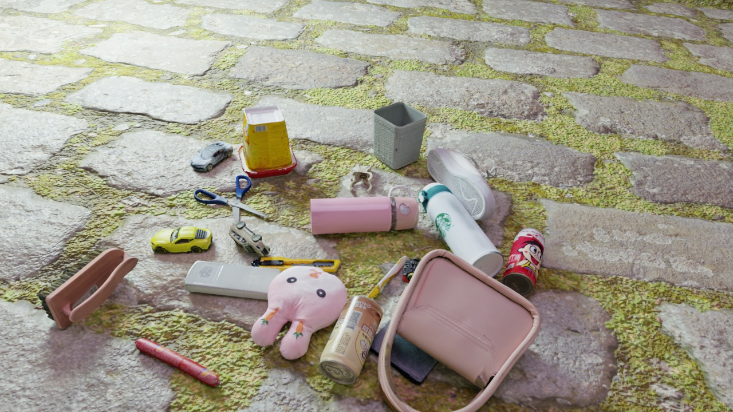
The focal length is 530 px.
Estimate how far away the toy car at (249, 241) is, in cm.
91.7
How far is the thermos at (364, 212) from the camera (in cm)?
97.3
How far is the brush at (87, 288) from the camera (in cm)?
80.8
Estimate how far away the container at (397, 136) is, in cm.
115.4
